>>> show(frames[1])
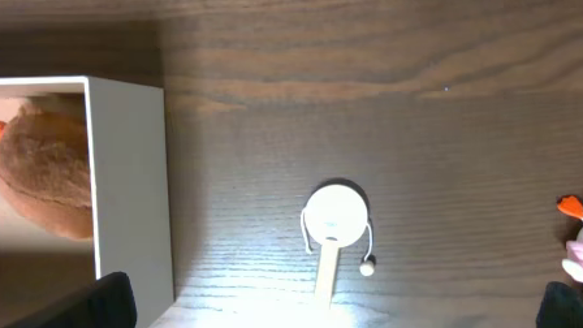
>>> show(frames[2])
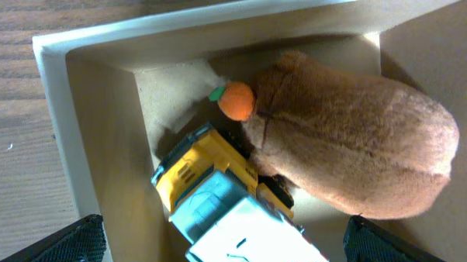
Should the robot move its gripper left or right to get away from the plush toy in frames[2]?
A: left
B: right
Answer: A
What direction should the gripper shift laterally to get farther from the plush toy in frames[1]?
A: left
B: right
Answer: B
